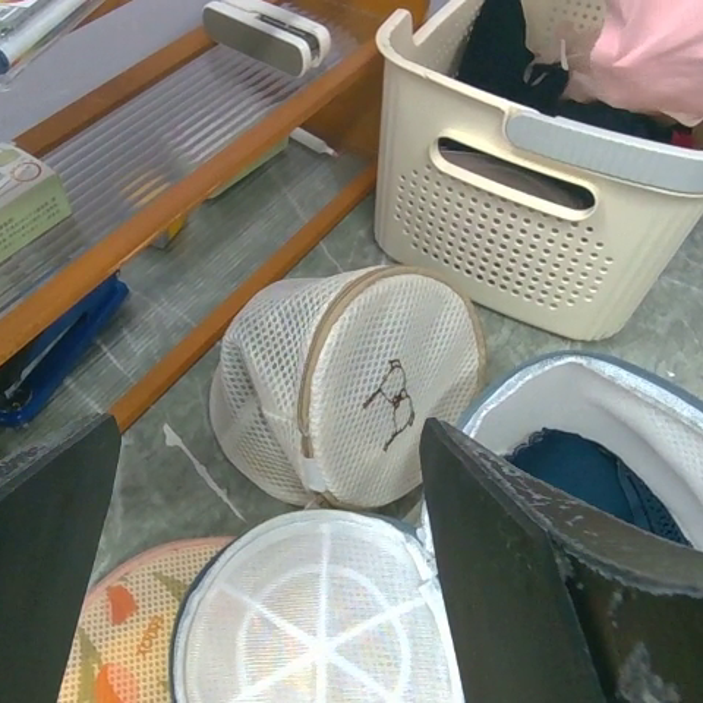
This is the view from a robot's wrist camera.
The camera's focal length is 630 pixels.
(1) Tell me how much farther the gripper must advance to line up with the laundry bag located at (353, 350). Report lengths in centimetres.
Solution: 15 cm
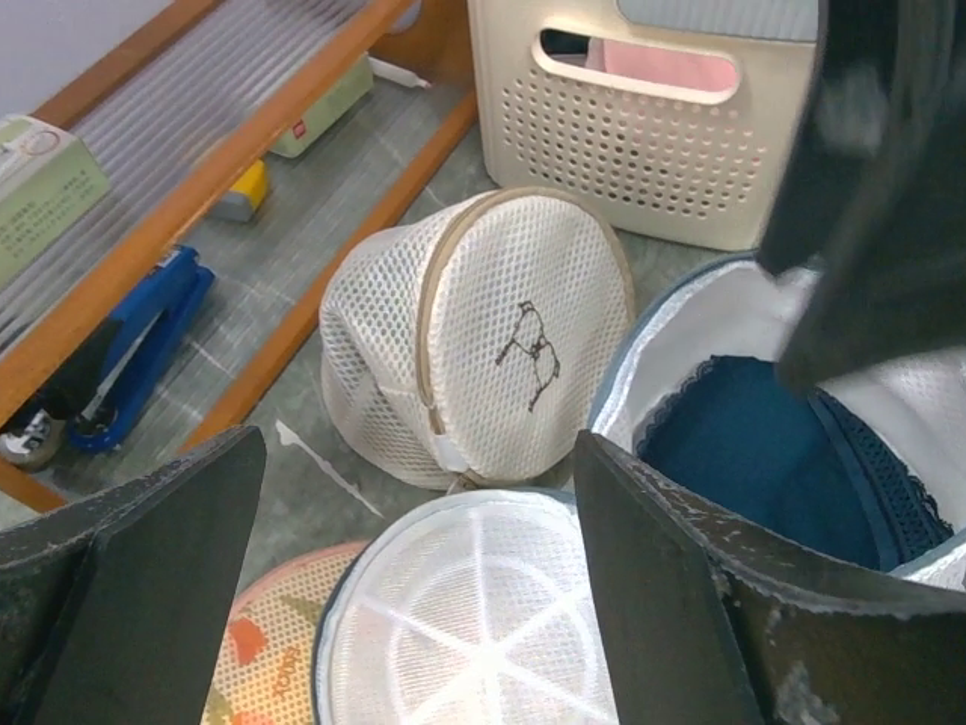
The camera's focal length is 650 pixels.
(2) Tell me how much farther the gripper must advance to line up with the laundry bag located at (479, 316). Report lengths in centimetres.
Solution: 13 cm
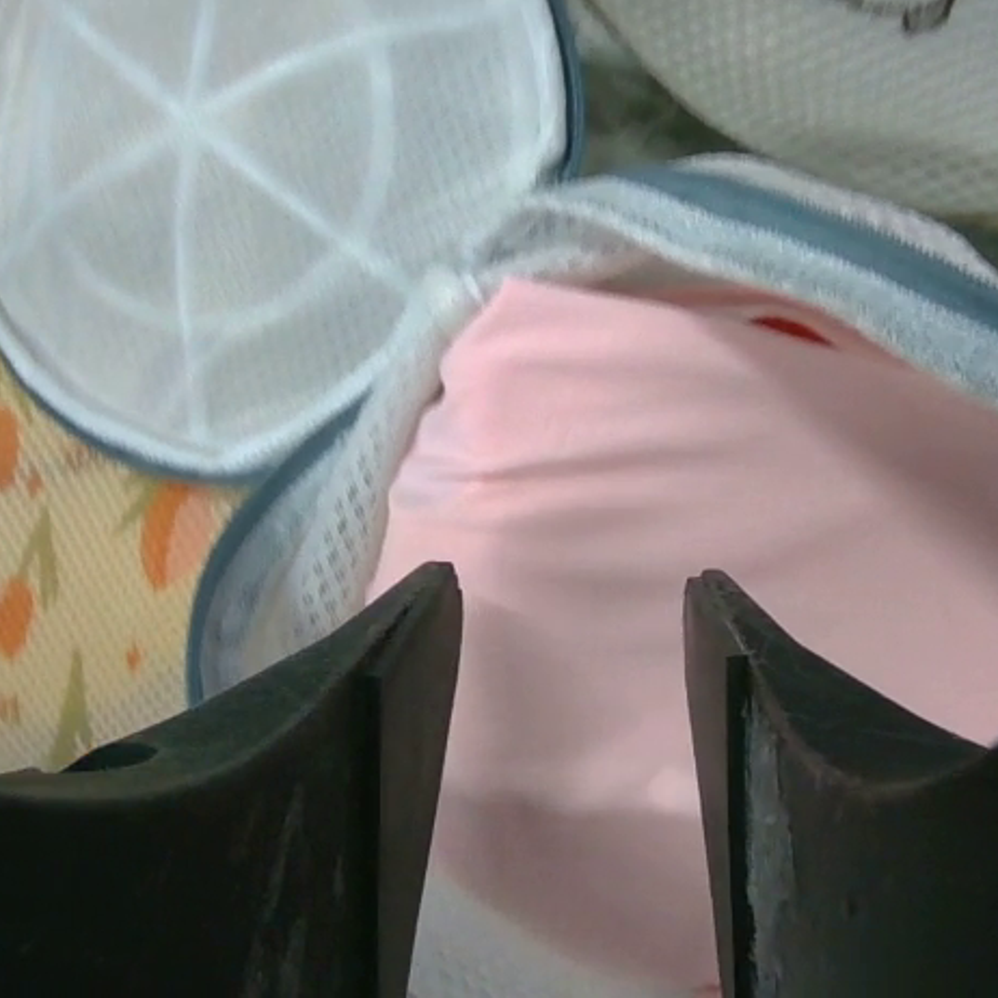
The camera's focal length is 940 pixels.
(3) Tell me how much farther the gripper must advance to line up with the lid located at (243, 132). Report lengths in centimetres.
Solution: 10 cm
